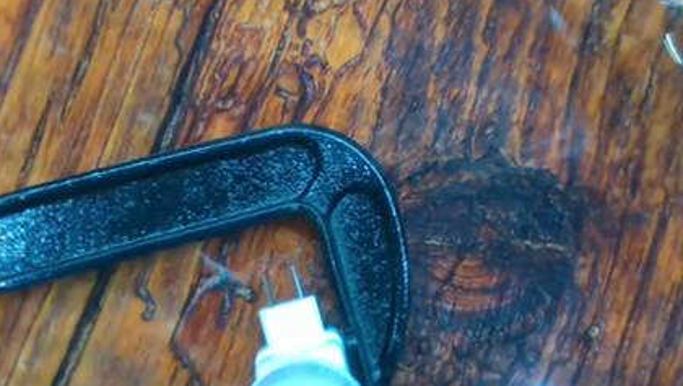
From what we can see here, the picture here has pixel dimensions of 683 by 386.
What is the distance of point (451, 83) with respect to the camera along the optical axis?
0.37 meters

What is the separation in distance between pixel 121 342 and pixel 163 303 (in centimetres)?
2.8

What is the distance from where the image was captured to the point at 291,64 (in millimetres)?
368

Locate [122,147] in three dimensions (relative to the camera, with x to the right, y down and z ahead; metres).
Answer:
(-0.108, -0.023, 0.363)

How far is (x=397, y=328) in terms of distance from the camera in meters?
0.35

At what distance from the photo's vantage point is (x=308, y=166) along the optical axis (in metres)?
0.35

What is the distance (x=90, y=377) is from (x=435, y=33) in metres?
0.24

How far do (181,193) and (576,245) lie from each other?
197 mm

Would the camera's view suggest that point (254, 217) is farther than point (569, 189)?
No

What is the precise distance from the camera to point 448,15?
1.215 feet

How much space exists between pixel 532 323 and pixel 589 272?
38 mm

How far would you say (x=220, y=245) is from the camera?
363 millimetres

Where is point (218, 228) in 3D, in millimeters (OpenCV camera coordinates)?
(-59, 17, 348)

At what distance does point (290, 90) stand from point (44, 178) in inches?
5.07

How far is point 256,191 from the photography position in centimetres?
35.3

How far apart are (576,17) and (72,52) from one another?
9.77 inches

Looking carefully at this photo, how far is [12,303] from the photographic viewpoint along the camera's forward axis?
35.8cm

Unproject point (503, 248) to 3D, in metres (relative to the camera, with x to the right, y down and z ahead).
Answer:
(0.081, 0.028, 0.369)

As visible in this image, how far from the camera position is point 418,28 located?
370 mm
